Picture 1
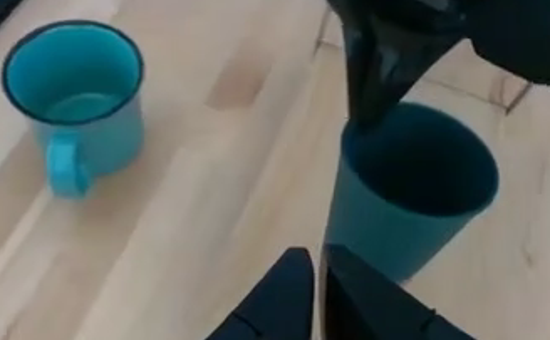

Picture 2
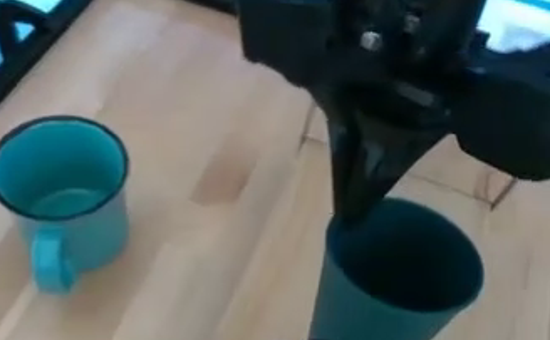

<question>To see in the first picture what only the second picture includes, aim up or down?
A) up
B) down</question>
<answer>A</answer>
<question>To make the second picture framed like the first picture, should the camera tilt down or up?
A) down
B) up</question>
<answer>A</answer>
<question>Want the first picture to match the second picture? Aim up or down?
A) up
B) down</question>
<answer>A</answer>
